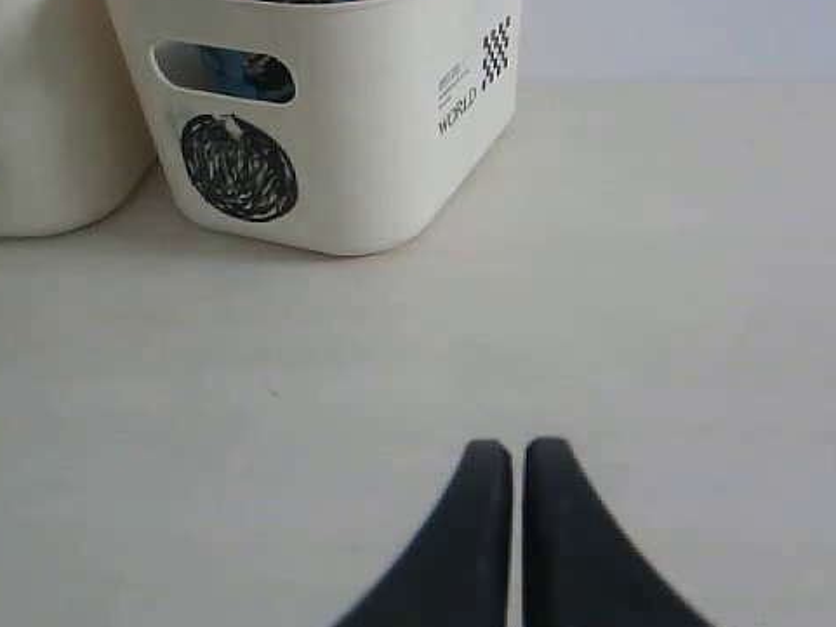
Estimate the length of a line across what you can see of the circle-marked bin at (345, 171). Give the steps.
True span: about 22.9 cm
Opposite edges: (132, 72), (515, 72)
Span in pixels = 515 - 132 = 383 px
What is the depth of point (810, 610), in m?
0.30
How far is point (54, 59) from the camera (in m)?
0.43
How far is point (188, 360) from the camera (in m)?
0.40
